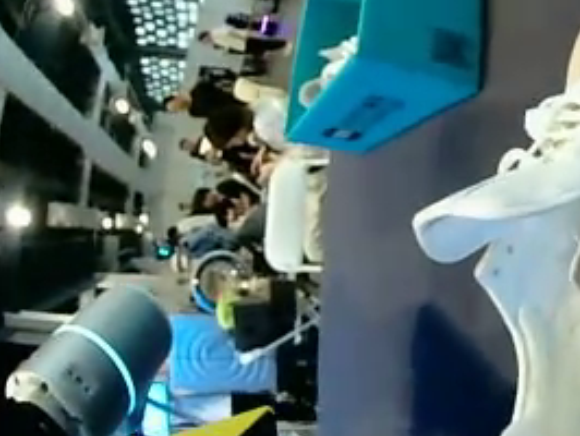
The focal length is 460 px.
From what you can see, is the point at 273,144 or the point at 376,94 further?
the point at 273,144

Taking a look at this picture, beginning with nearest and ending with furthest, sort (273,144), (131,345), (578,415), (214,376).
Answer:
(578,415) → (131,345) → (273,144) → (214,376)

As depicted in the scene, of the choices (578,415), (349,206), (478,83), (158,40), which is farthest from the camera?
(158,40)

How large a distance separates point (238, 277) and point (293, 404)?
109.7 cm

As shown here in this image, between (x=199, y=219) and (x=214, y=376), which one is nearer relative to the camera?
(x=214, y=376)

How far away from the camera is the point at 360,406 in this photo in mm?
713

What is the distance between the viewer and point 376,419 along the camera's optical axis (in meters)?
0.646

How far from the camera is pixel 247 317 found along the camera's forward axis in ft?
8.881

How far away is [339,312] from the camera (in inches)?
33.61

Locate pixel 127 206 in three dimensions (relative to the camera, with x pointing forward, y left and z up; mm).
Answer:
(7829, 2929, 242)

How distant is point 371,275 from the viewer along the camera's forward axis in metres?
0.696

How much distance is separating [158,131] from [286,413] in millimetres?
5726

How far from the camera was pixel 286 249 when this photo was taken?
178.9 cm

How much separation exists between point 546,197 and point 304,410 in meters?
3.689

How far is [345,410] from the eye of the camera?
0.785m

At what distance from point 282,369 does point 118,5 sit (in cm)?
699.5

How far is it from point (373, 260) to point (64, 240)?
7735 mm

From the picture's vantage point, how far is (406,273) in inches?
22.64

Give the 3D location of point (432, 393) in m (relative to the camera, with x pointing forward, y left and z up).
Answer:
(0.482, -0.157, -0.203)

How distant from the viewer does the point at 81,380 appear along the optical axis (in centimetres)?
33.9

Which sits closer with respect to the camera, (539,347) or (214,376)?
(539,347)

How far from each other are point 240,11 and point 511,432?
7.422 metres

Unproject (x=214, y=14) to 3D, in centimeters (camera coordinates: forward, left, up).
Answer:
(697.0, 142.6, 325.5)
